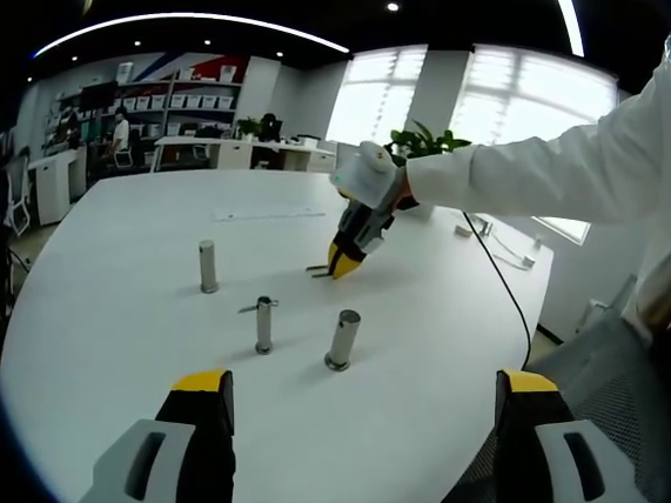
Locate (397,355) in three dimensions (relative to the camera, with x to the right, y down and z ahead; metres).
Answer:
(0.070, 0.120, 0.261)

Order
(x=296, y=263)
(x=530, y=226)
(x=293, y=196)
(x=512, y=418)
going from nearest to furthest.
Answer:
(x=512, y=418) → (x=296, y=263) → (x=293, y=196) → (x=530, y=226)

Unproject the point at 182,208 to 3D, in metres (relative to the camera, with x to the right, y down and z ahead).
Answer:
(-0.373, -0.108, 0.515)

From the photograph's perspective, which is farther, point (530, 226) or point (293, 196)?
point (530, 226)

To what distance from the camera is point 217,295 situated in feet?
0.951

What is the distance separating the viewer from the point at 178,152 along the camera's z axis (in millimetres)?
3822

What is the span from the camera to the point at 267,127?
3.280 meters

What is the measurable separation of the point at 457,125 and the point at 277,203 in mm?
2495

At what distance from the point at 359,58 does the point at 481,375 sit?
15.682 feet

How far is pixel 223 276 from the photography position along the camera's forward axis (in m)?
0.327

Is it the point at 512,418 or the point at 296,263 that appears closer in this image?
the point at 512,418

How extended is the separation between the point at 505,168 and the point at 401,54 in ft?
12.561

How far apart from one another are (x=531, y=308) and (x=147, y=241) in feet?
2.667

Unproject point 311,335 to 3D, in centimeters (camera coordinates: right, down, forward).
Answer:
(-2.8, 9.4, 26.7)

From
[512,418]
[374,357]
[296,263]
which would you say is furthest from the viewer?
[296,263]

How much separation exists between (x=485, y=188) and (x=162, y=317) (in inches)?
16.34

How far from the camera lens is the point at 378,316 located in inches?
12.67

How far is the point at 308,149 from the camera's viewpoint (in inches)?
124.64

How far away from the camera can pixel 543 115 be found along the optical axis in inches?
56.99

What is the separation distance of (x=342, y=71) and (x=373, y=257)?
464.7cm

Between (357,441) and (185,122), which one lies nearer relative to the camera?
(357,441)

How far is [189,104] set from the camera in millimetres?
3698

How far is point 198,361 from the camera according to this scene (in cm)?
19.6
